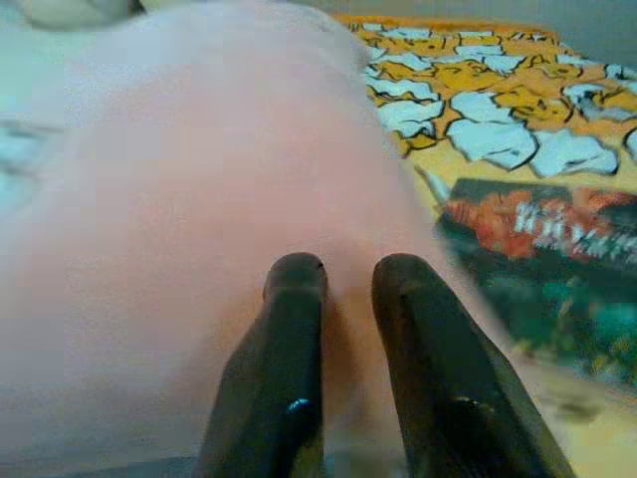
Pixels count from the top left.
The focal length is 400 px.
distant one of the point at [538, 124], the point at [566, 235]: The point at [538, 124].
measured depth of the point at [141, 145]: 16.3 centimetres.
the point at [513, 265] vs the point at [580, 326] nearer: The point at [580, 326].
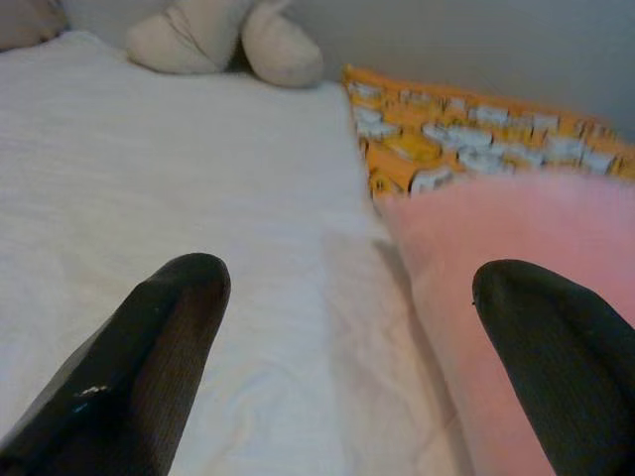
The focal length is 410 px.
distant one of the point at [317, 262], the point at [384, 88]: The point at [384, 88].
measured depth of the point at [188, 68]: 94.0 centimetres.
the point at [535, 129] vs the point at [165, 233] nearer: The point at [165, 233].
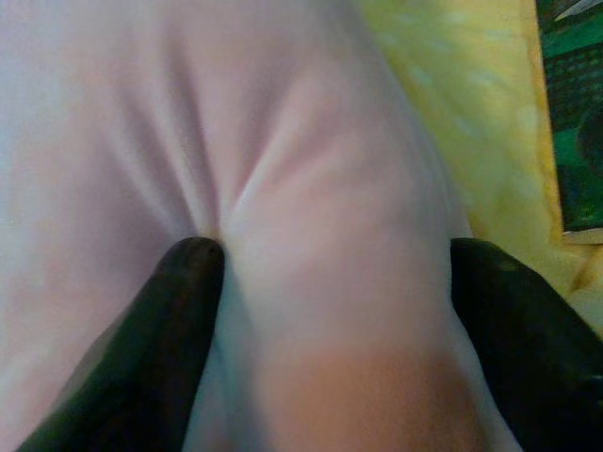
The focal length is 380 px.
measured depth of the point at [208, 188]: 9.4 centimetres.
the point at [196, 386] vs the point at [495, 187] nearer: The point at [196, 386].
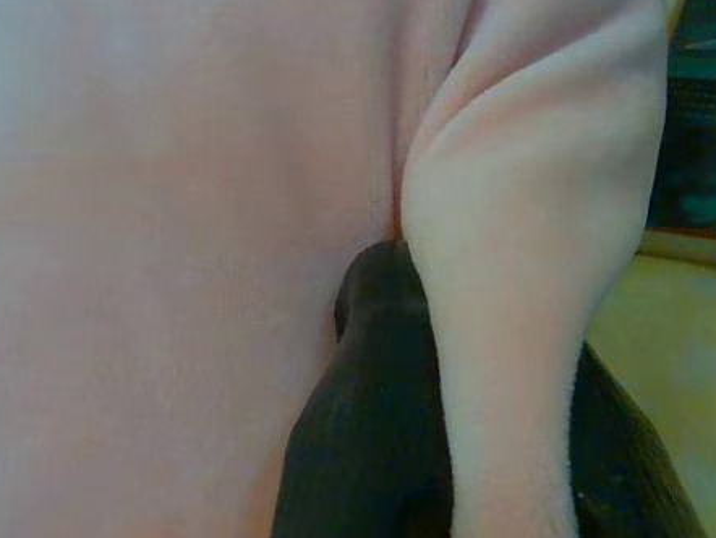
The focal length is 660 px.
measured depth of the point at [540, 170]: 8.0 centimetres.
